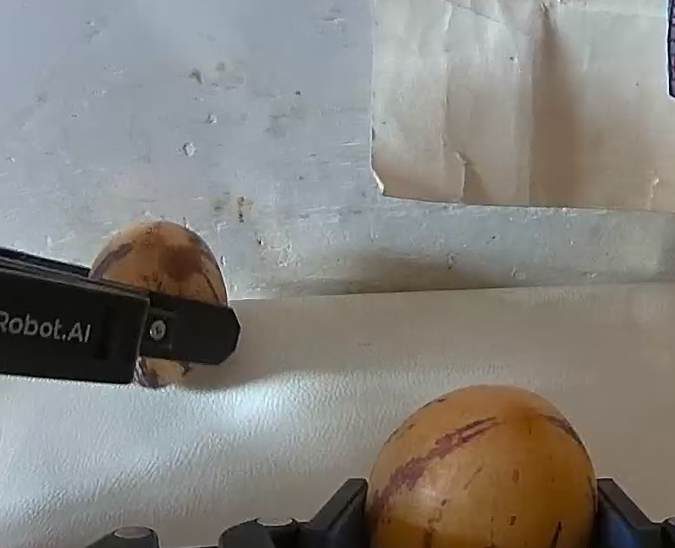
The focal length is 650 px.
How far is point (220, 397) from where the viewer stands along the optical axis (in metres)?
0.207

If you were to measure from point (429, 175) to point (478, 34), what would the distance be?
0.048 meters

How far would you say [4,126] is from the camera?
0.221 meters

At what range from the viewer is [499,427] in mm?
111

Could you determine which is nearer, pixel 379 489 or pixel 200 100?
pixel 379 489

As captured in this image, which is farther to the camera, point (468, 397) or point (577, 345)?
point (577, 345)

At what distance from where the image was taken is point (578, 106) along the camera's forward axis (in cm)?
19.6

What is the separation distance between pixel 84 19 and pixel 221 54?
0.169 ft

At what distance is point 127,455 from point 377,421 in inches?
3.11

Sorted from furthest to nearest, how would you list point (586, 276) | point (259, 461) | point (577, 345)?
1. point (586, 276)
2. point (577, 345)
3. point (259, 461)

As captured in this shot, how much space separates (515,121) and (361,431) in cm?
10.6

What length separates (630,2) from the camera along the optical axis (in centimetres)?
18.3

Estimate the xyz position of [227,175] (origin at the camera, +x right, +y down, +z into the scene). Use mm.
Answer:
(-40, -35, 231)

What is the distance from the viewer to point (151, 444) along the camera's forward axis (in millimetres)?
193

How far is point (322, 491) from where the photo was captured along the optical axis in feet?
0.569

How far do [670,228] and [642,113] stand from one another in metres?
0.052

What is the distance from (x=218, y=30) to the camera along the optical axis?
0.664ft

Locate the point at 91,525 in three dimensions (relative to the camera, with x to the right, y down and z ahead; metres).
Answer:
(-0.074, 0.069, 0.170)

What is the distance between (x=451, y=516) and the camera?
10.6 centimetres

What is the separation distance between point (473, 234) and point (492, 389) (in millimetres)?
121

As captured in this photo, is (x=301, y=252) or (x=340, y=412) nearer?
(x=340, y=412)

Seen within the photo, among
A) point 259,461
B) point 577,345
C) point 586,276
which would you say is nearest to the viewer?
point 259,461

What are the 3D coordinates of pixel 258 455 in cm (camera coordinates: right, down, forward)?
(-2.4, 5.2, 18.6)
